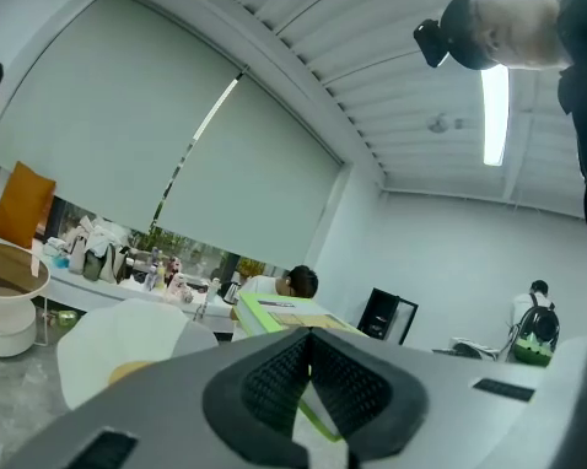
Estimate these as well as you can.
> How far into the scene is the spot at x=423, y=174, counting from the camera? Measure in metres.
Close to 2.446 metres.
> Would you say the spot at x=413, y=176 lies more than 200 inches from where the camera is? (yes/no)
no
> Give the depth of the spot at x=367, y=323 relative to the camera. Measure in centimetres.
Around 235.7 centimetres.
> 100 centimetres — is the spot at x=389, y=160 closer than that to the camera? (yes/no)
no
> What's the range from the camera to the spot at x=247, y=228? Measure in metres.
Roughly 1.893 metres.
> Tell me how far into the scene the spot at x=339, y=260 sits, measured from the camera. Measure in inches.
104.2 inches, roughly.
